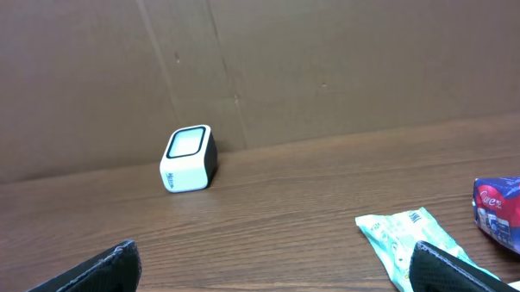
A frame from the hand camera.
> how far do the fingers have to go forward to get to the purple packet
(a) 19.9 cm
(b) 11.5 cm
b
> Please say if the purple packet is on the left or right of the tool.
(a) left
(b) right
b
